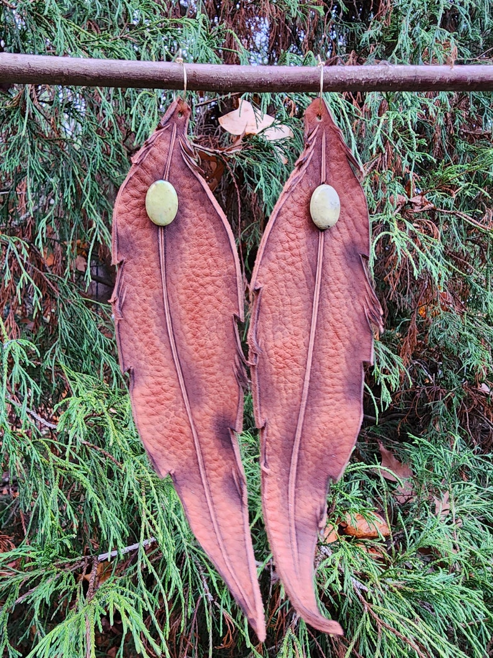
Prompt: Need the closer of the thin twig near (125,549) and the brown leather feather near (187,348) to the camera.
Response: the brown leather feather

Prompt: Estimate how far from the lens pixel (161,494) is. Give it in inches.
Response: 12.1 inches

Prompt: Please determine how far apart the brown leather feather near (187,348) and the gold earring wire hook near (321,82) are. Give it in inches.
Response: 3.5 inches

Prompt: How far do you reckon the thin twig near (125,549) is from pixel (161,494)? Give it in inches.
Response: 1.1 inches

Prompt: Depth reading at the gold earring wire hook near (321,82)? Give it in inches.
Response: 7.9 inches

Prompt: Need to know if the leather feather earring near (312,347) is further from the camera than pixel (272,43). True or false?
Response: false

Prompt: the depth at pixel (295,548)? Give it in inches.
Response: 6.6 inches

